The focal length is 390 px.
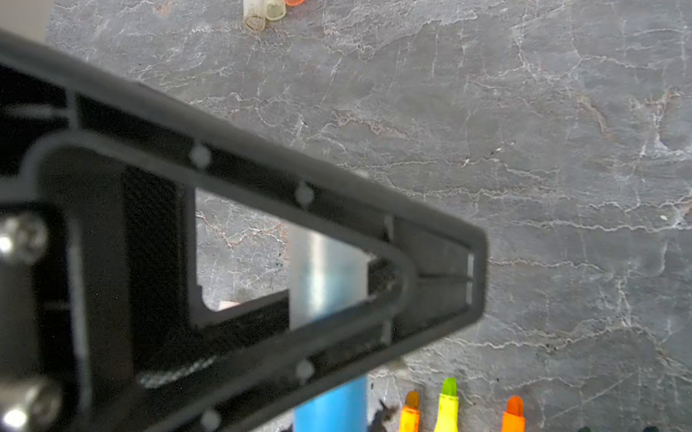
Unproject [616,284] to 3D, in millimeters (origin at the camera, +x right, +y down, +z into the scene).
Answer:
(112, 27, 169)

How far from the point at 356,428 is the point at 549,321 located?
0.129m

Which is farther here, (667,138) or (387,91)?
(387,91)

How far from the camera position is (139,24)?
1.132 feet

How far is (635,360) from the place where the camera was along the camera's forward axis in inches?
6.27

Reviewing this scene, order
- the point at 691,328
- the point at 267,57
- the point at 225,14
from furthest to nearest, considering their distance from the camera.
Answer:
the point at 225,14 → the point at 267,57 → the point at 691,328

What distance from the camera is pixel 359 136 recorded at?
23.3cm

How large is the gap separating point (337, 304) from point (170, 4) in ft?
1.172

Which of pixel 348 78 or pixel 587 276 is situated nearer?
pixel 587 276

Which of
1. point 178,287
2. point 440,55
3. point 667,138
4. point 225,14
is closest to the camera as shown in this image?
point 178,287

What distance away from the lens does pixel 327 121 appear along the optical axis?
24.4 centimetres

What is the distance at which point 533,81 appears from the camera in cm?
20.8

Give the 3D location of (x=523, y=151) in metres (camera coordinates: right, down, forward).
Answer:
(0.086, -0.029, 0.199)

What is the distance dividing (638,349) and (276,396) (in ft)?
0.531

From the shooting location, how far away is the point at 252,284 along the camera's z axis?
8.96 inches

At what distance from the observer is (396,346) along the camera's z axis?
6.7 cm

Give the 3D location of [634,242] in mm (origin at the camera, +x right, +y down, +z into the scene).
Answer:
(121, 11, 172)

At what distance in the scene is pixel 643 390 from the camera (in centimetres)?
15.5

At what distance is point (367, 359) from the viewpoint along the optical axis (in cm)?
6.5

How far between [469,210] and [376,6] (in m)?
0.143

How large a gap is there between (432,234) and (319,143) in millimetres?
182

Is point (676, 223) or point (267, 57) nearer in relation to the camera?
point (676, 223)

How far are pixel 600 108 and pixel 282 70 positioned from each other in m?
0.185
